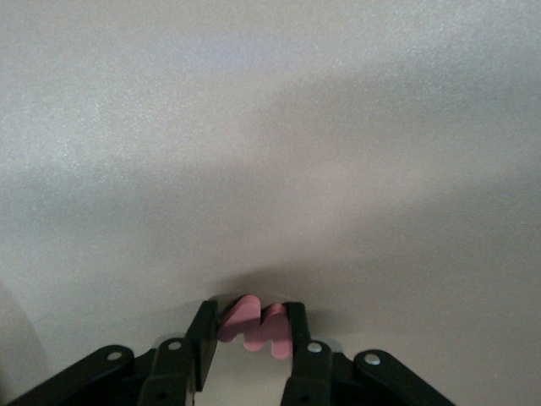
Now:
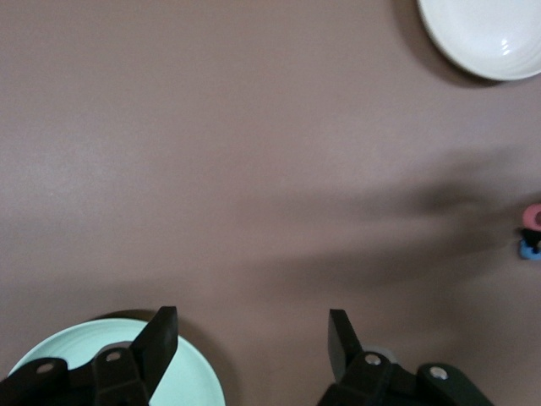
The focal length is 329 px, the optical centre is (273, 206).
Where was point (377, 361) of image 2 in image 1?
on the gripper
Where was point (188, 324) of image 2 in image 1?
out of view
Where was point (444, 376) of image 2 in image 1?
on the gripper
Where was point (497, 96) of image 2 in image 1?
out of view
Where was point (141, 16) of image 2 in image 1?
out of view
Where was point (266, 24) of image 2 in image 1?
out of view
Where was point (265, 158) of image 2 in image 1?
out of view
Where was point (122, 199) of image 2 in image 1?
out of view
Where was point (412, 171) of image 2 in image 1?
out of view
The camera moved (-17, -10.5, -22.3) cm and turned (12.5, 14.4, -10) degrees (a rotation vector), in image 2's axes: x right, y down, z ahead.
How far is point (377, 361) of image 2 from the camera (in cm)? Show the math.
Match in image 1: it moves with the camera, so can't triangulate
Depth ~ 10.8 cm
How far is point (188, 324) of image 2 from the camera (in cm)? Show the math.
Match in image 1: out of view, so can't triangulate
Depth ~ 32.2 cm
